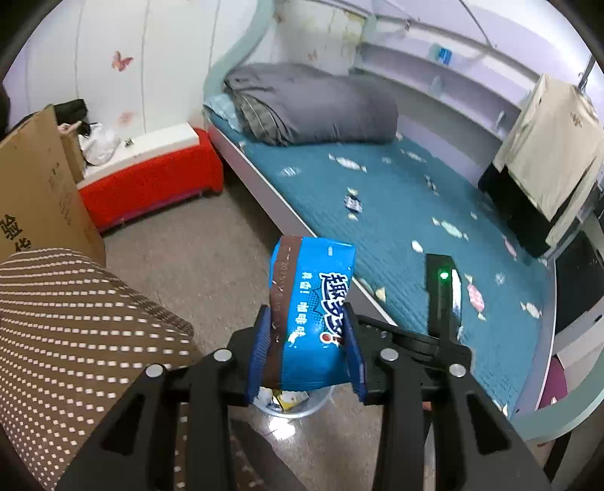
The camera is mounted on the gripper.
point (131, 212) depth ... 97 centimetres.
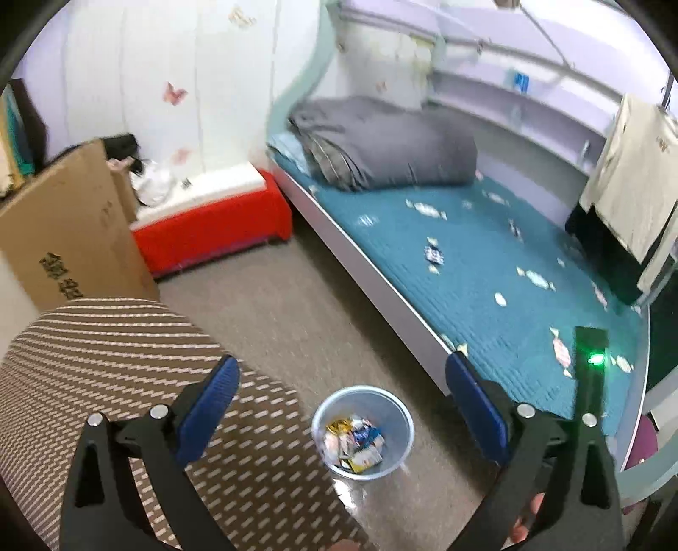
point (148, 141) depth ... 91 centimetres.
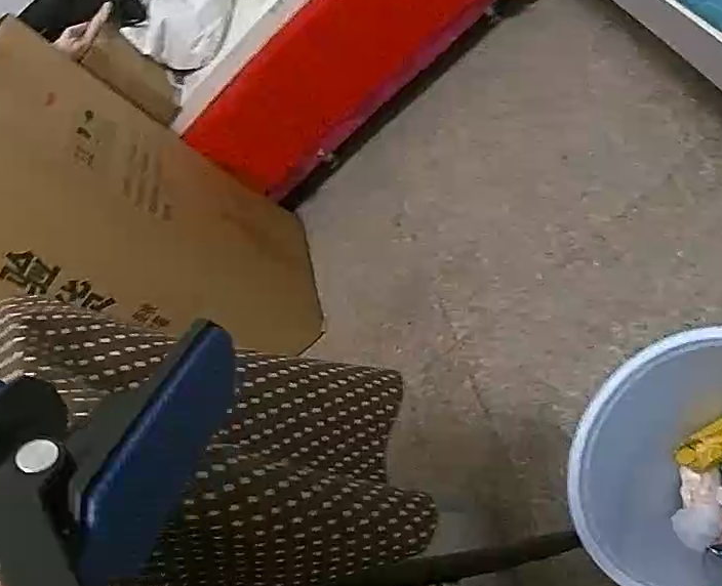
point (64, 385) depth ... 29 centimetres.
